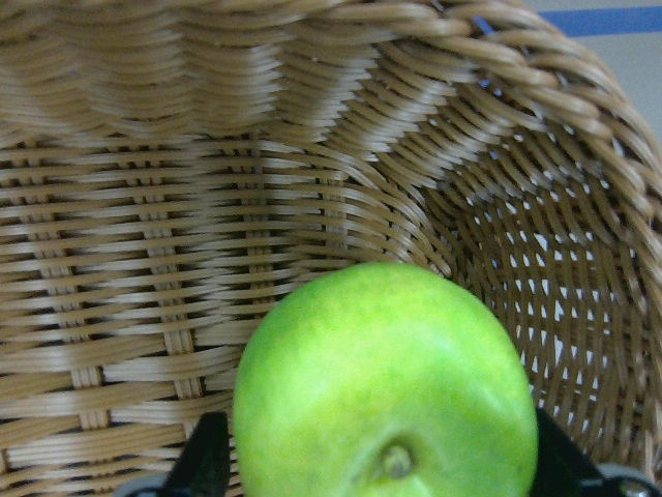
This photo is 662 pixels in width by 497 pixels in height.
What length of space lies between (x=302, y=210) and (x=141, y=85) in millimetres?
65

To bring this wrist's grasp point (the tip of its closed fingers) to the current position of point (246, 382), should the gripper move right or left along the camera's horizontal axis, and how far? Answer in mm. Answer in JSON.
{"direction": "left", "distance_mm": 34}

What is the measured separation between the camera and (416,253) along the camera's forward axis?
0.183 metres

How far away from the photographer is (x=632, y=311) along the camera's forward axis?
0.497ft

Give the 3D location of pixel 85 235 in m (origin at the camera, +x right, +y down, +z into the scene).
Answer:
(-0.078, -0.004, 0.152)

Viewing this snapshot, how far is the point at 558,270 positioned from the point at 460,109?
7.0cm

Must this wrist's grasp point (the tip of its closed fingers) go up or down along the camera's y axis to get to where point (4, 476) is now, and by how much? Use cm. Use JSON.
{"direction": "down", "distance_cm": 1.9}

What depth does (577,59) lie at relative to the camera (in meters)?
0.112

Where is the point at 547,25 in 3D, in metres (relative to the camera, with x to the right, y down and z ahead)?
(0.050, -0.052, 0.111)

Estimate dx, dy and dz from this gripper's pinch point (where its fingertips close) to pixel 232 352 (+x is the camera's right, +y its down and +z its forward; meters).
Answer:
(-0.048, -0.021, 0.011)

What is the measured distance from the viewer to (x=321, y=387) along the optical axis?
0.112 meters

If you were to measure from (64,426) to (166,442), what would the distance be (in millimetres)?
34

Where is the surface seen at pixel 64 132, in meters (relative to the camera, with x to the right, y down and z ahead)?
(-0.080, -0.035, 0.142)

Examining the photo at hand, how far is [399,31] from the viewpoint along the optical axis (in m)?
0.104

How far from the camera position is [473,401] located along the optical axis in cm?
11.4

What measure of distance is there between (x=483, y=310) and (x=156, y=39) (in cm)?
10.5

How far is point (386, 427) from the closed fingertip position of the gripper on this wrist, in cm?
5.1

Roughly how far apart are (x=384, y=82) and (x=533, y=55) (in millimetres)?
37

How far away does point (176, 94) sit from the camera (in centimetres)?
13.2

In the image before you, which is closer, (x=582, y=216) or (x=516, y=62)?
(x=516, y=62)

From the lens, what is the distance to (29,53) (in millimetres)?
110

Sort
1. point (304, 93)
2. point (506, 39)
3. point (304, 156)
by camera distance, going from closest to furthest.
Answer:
1. point (506, 39)
2. point (304, 93)
3. point (304, 156)

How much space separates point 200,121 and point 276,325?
6.8 cm

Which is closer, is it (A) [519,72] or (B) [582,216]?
(A) [519,72]

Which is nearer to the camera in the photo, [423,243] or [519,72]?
[519,72]

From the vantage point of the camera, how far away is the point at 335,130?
159 millimetres

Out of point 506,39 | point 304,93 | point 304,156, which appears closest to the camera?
point 506,39
